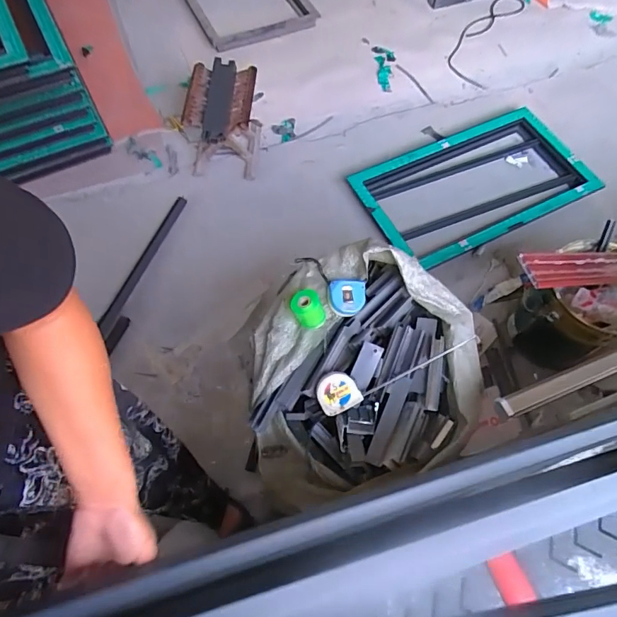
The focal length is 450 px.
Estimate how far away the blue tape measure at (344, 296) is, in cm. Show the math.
Edges: (328, 298), (366, 298)
Actual size ≈ 7.0 cm
Size in pixels = 366 − 328 = 38 px
Depth = focal length × actual size ÷ size in pixels = 450 × 7.0 ÷ 38 = 82.9 cm
